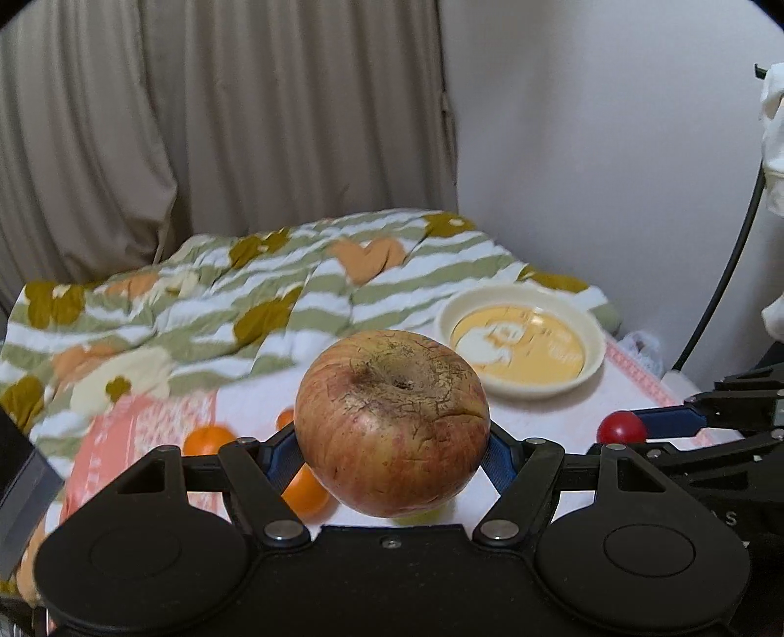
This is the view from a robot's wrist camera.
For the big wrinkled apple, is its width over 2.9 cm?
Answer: yes
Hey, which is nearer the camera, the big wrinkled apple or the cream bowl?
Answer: the big wrinkled apple
